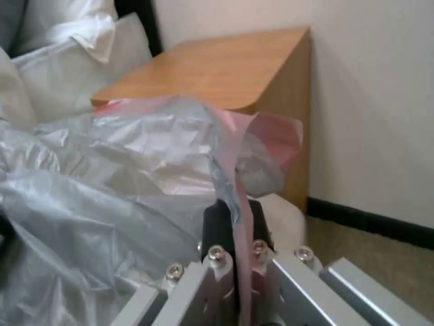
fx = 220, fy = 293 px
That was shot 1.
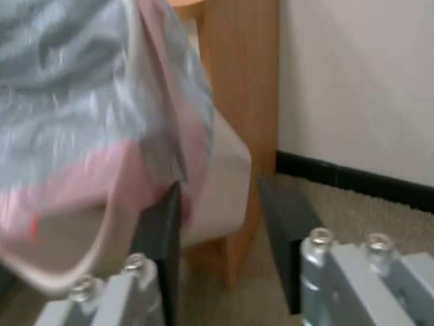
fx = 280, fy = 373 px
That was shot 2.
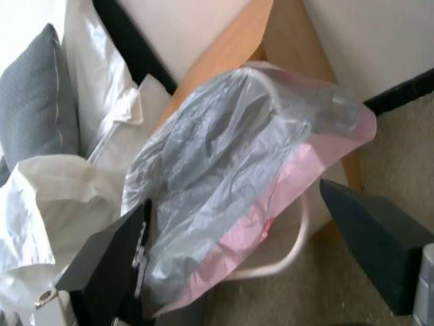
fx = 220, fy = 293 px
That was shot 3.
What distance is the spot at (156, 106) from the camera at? Roughly 75.1 cm.
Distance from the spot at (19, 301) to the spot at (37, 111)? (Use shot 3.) Roughly 38.3 cm.
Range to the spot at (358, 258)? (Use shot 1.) Roughly 59.6 cm.
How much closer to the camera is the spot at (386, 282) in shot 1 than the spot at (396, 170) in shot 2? 11.5 cm.
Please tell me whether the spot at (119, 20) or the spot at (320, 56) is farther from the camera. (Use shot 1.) The spot at (119, 20).
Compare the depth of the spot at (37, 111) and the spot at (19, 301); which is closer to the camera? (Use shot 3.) The spot at (19, 301).
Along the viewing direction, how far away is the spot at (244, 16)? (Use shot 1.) Roughly 57.2 cm.
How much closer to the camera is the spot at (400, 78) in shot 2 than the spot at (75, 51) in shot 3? 11.5 cm.
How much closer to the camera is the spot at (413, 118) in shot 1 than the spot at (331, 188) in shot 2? 27.0 cm.
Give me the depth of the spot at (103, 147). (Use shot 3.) Roughly 61.2 cm.
